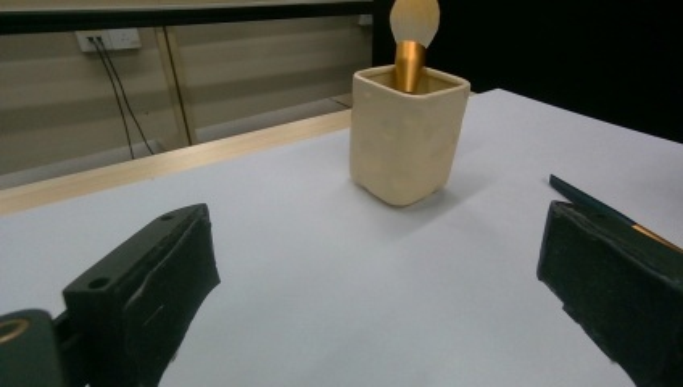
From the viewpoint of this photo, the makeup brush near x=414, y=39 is 0.31m away.
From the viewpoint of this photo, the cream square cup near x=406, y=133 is 0.28m away.
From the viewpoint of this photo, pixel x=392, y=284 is 0.25m away.
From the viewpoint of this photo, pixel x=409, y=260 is 0.27m away.
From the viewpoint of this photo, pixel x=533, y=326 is 0.22m away.
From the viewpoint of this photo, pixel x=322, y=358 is 0.20m away.
